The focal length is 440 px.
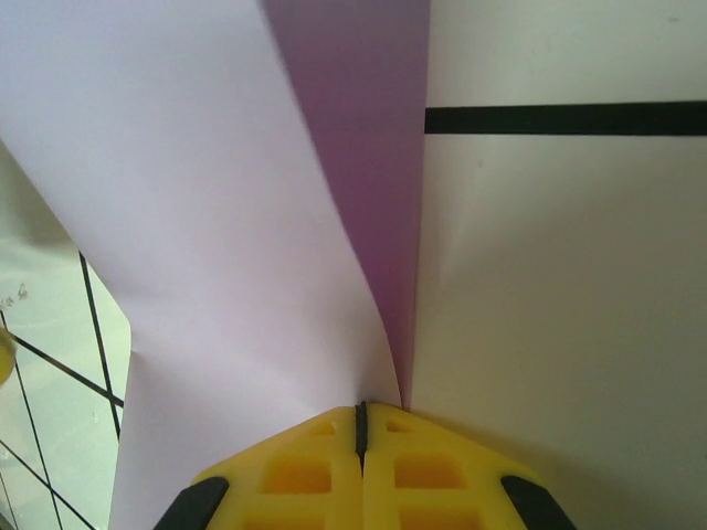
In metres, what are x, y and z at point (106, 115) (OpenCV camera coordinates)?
(-0.067, -0.042, 0.117)

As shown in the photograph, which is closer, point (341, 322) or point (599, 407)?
point (599, 407)

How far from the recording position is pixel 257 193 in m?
0.091

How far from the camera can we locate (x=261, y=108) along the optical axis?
3.34 inches

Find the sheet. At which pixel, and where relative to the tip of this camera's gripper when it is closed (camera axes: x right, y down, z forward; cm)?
(188, 200), offset (-4.2, -5.1, 1.3)

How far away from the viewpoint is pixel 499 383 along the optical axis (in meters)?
0.074

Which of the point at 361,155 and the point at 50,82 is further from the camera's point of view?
the point at 50,82

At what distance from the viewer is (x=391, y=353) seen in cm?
8.4

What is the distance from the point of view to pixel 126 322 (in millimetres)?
144

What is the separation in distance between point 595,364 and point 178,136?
3.80 inches

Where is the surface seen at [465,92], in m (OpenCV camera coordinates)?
(0.017, -0.026, 0.065)

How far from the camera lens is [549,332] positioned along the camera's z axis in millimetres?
67

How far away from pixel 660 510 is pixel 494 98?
0.217ft

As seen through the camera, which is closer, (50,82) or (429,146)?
(429,146)

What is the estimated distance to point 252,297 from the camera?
102 mm

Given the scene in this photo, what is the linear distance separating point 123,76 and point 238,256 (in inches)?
2.18

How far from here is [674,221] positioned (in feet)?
0.179
